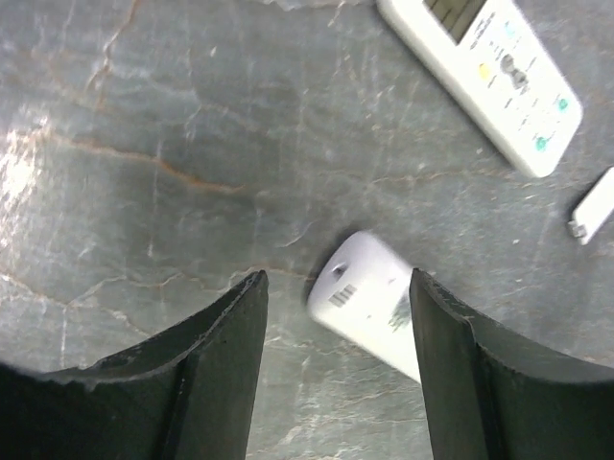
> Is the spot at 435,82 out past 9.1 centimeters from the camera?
Yep
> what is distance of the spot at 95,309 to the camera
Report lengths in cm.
15.6 centimeters
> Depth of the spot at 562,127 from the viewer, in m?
0.208 meters
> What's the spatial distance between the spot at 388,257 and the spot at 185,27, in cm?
12.1 centimeters
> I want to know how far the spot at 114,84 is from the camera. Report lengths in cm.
14.8 centimeters
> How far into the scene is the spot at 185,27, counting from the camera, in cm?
15.3 centimeters
